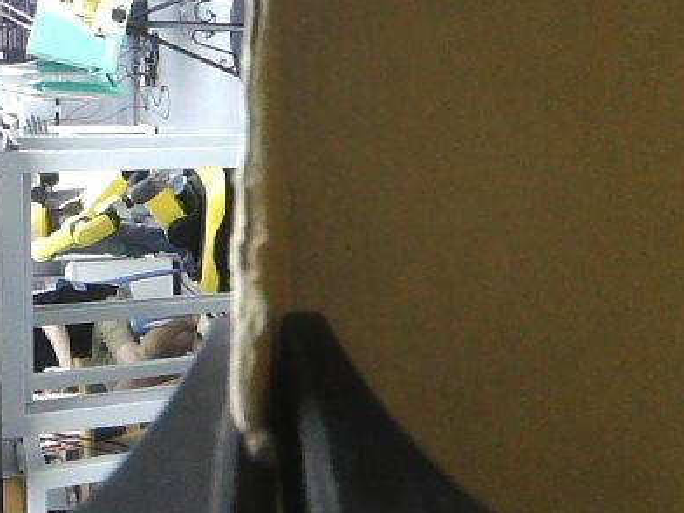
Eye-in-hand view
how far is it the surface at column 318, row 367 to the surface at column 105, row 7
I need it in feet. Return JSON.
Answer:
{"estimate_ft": 11.3}
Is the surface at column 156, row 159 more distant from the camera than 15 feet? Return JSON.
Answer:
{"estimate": false}
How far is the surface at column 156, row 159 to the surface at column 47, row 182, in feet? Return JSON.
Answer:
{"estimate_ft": 5.2}
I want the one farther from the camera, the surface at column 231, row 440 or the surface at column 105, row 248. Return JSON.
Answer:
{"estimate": "surface at column 105, row 248"}
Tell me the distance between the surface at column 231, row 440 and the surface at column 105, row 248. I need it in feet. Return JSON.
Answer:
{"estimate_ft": 11.4}
